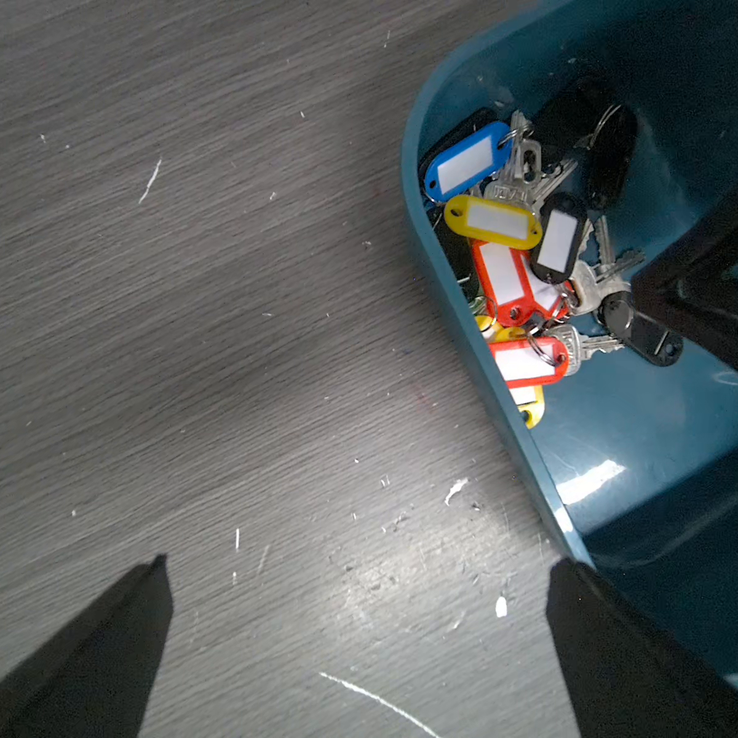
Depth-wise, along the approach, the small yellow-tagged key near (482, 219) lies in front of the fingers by 0.143 meters.
